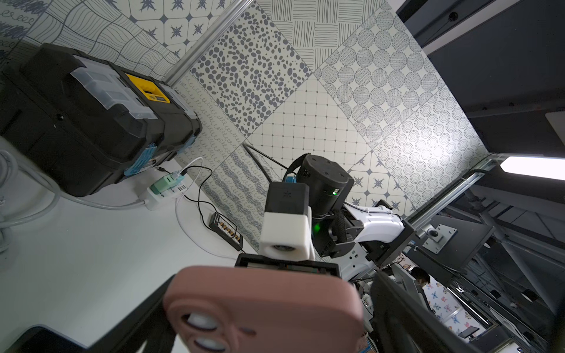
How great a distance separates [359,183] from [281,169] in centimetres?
30.7

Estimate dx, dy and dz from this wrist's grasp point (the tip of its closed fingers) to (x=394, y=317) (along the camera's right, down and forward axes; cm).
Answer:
(4.8, 0.7, -1.3)

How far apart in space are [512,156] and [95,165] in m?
1.140

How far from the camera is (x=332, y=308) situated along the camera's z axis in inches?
2.58

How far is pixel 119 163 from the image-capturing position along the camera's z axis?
345 millimetres

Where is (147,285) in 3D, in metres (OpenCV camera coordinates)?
(-0.236, 0.191, 0.355)

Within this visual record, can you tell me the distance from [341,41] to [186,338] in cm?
84.1

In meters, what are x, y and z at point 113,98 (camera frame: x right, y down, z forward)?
(-0.281, -0.118, 0.335)

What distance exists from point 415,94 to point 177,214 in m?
0.881

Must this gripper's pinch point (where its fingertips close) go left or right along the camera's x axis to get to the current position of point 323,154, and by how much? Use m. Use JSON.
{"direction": "right", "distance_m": 0.170}

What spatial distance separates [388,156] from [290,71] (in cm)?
47.7

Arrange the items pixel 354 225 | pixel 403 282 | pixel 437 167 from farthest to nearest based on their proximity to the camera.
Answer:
pixel 437 167, pixel 403 282, pixel 354 225

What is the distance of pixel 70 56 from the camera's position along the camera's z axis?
0.318 m

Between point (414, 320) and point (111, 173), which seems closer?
point (414, 320)

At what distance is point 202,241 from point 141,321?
540mm

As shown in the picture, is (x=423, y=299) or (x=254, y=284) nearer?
(x=254, y=284)

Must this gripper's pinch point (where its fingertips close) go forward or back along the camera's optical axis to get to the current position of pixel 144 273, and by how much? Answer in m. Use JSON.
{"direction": "forward", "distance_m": 0.270}

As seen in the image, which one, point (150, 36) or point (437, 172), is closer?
point (150, 36)

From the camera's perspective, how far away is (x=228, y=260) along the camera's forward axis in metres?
0.596

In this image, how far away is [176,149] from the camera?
583mm

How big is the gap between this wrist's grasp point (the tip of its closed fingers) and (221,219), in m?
0.642

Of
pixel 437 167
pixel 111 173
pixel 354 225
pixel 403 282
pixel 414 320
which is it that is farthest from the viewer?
pixel 437 167

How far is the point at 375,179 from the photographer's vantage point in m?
0.770

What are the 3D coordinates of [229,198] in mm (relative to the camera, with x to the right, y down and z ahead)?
(-199, 98, 797)

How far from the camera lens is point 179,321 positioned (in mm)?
74

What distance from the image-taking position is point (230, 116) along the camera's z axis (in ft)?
2.478

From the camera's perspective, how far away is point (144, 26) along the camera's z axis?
0.511 metres
